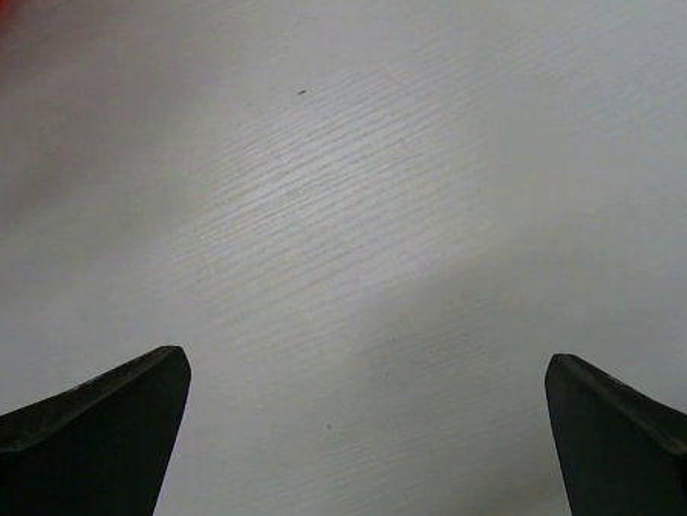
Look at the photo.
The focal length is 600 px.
the spot at pixel (x=54, y=467) camera distance: 9.4 cm.
measured distance the spot at pixel (x=387, y=2) to the spot at pixel (x=491, y=231): 12.7 cm.
the spot at pixel (x=491, y=231) z-depth: 29.3 cm.
the spot at pixel (x=387, y=2) camera distance: 30.9 cm.
depth of the spot at pixel (x=279, y=57): 31.7 cm.
the spot at pixel (x=585, y=311) depth (from camera): 28.3 cm.
depth at the spot at pixel (x=179, y=287): 32.0 cm.
Euclidean distance the spot at pixel (x=309, y=209) to the spot at pixel (x=585, y=311): 14.6 cm.
